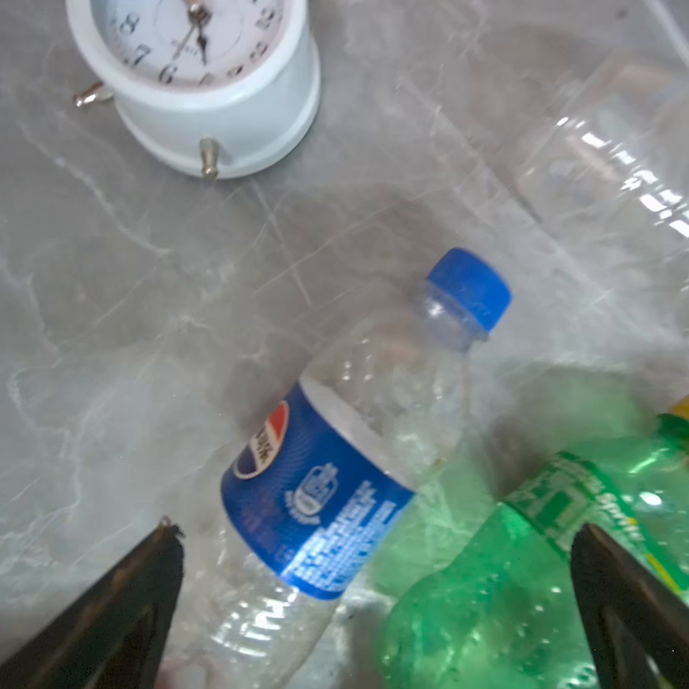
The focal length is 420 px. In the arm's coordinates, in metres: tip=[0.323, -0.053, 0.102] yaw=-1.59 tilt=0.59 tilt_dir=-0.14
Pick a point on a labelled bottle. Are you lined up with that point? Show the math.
Labelled bottle: at (370, 420)
Where the gripper would land: (366, 504)
Error right in the image ≈ 0.002 m
Error up in the image ≈ 0.023 m
Image right, in the arm's axes = (cos(yaw), sin(yaw)) = (cos(-1.59), sin(-1.59)) = (-0.019, -1.000)
Image up, in the arm's axes = (-sin(yaw), cos(yaw)) = (1.000, -0.019)
Move = error right * image right + error up * image up = 0.002 * (-0.019, -1.000) + 0.023 * (1.000, -0.019) = (0.023, -0.002) m
New position = tip + move = (0.323, -0.053) + (0.023, -0.002) = (0.346, -0.055) m
Length of the move = sqrt(0.023^2 + (-0.002)^2) = 0.023 m
Lined up (within 0.02 m)? 0.023 >= 0.02, so no
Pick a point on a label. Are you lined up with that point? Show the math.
Label: at (312, 503)
Where the gripper would land: (366, 504)
Error right in the image ≈ -0.016 m
Error up in the image ≈ 0.001 m
Image right, in the arm's axes = (cos(yaw), sin(yaw)) = (cos(-1.59), sin(-1.59)) = (-0.019, -1.000)
Image up, in the arm's axes = (-sin(yaw), cos(yaw)) = (1.000, -0.019)
Move = error right * image right + error up * image up = -0.016 * (-0.019, -1.000) + 0.001 * (1.000, -0.019) = (0.001, 0.016) m
New position = tip + move = (0.323, -0.053) + (0.001, 0.016) = (0.324, -0.037) m
Length of the move = sqrt(0.001^2 + 0.016^2) = 0.016 m
Lined up (within 0.02 m)? 0.016 < 0.02, so yes
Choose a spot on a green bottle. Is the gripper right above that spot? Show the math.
Green bottle: at (482, 628)
Where the gripper would land: (366, 504)
Error right in the image ≈ 0.037 m
Error up in the image ≈ -0.036 m
Image right, in the arm's axes = (cos(yaw), sin(yaw)) = (cos(-1.59), sin(-1.59)) = (-0.019, -1.000)
Image up, in the arm's axes = (-sin(yaw), cos(yaw)) = (1.000, -0.019)
Move = error right * image right + error up * image up = 0.037 * (-0.019, -1.000) + (-0.036) * (1.000, -0.019) = (-0.037, -0.036) m
New position = tip + move = (0.323, -0.053) + (-0.037, -0.036) = (0.286, -0.089) m
Length of the move = sqrt((-0.037)^2 + (-0.036)^2) = 0.052 m
Lined up (within 0.02 m)? 0.052 >= 0.02, so no
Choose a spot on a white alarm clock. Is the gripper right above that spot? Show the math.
White alarm clock: at (187, 18)
Where the gripper would land: (366, 504)
Error right in the image ≈ -0.064 m
Error up in the image ≈ 0.158 m
Image right, in the arm's axes = (cos(yaw), sin(yaw)) = (cos(-1.59), sin(-1.59)) = (-0.019, -1.000)
Image up, in the arm's axes = (-sin(yaw), cos(yaw)) = (1.000, -0.019)
Move = error right * image right + error up * image up = -0.064 * (-0.019, -1.000) + 0.158 * (1.000, -0.019) = (0.159, 0.061) m
New position = tip + move = (0.323, -0.053) + (0.159, 0.061) = (0.482, 0.008) m
Length of the move = sqrt(0.159^2 + 0.061^2) = 0.170 m
Lined up (within 0.02 m)? 0.170 >= 0.02, so no
